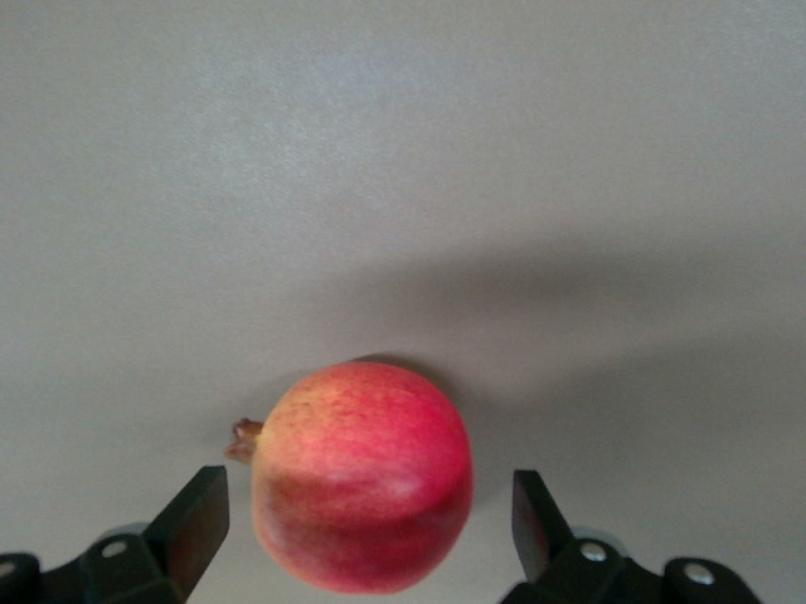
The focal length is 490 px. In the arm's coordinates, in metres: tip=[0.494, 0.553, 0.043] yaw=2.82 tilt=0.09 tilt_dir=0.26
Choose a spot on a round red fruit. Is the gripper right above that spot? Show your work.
Round red fruit: at (365, 478)
Spot straight below the gripper: (374, 481)
Error right in the image ~ 0.000 m
Error up in the image ~ 0.012 m
Image right, in the arm's axes = (cos(yaw), sin(yaw)) = (cos(2.82), sin(2.82)) = (-0.949, 0.316)
Image up, in the arm's axes = (-sin(yaw), cos(yaw)) = (-0.316, -0.949)
Move = error right * image right + error up * image up = 0.000 * (-0.949, 0.316) + 0.012 * (-0.316, -0.949) = (-0.004, -0.011) m
Target = tip + move = (0.494, 0.553) + (-0.004, -0.011) = (0.490, 0.542) m
Length of the move = sqrt((-0.004)**2 + (-0.011)**2) = 0.012 m
Lined up (within 0.02 m)? 0.012 < 0.02, so yes
